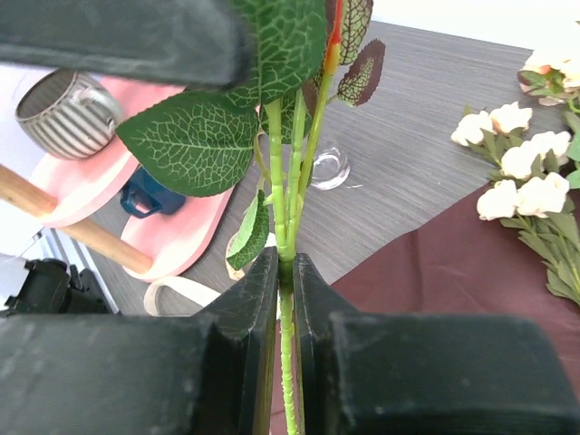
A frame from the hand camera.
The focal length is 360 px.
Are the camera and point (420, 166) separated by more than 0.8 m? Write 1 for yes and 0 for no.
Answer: 0
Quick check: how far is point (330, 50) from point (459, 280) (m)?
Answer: Straight line: 0.34 m.
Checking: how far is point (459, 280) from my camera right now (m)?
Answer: Depth: 0.39 m.
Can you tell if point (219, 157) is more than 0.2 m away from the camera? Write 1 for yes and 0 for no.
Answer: 0
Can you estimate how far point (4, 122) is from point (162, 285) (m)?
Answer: I'd say 0.42 m.
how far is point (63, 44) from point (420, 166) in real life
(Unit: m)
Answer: I get 0.47 m.
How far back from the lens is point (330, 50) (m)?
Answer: The camera is 0.11 m from point (330, 50).
